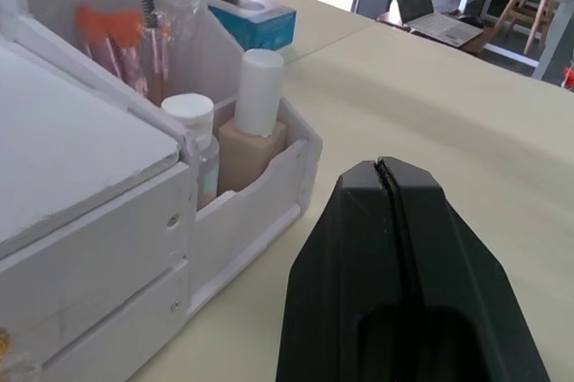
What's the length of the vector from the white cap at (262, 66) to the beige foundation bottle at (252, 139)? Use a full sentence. From the white cap at (262, 66) to the beige foundation bottle at (252, 139) it is 4 cm.
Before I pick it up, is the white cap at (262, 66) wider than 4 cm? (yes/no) No.
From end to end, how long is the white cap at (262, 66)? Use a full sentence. Measured along its longest side, the white cap at (262, 66) is about 5 cm.
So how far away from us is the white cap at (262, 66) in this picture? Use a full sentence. The white cap at (262, 66) sits 24 cm from the camera.
